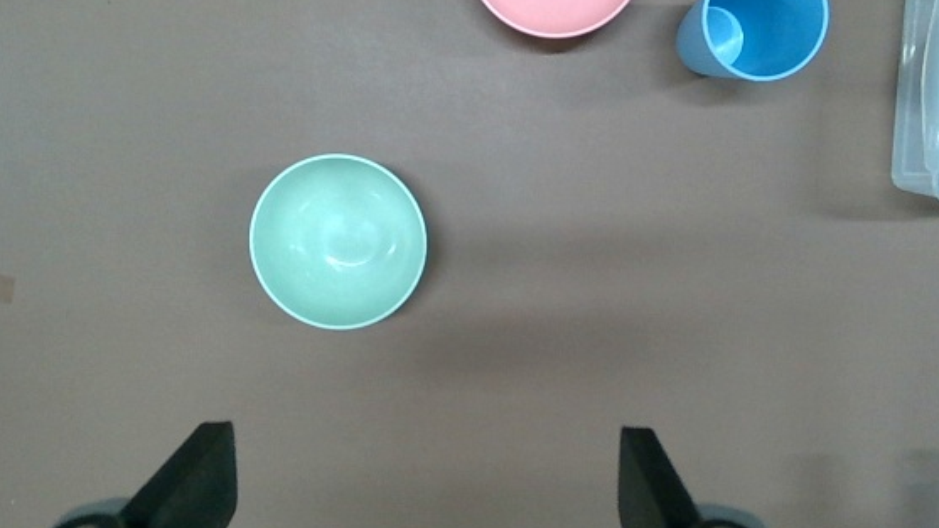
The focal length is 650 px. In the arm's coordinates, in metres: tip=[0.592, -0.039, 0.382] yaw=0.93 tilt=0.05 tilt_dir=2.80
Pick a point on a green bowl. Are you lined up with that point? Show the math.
Green bowl: at (339, 230)
Spot straight below the gripper: (465, 241)
Gap right in the image: about -0.105 m
Gap up in the image: about 0.012 m
Image right, in the arm's axes = (cos(yaw), sin(yaw)) = (cos(0.93), sin(0.93)) = (0.598, 0.802)
Image up, in the arm's axes = (-sin(yaw), cos(yaw)) = (-0.802, 0.598)
Move = gap right * image right + gap up * image up = -0.105 * (0.598, 0.802) + 0.012 * (-0.802, 0.598) = (-0.072, -0.077) m
New position = tip + move = (0.592, -0.039) + (-0.072, -0.077) = (0.520, -0.116) m
Length of the move = sqrt((-0.072)^2 + (-0.077)^2) = 0.105 m
Lined up (within 0.02 m)? 0.105 >= 0.02, so no
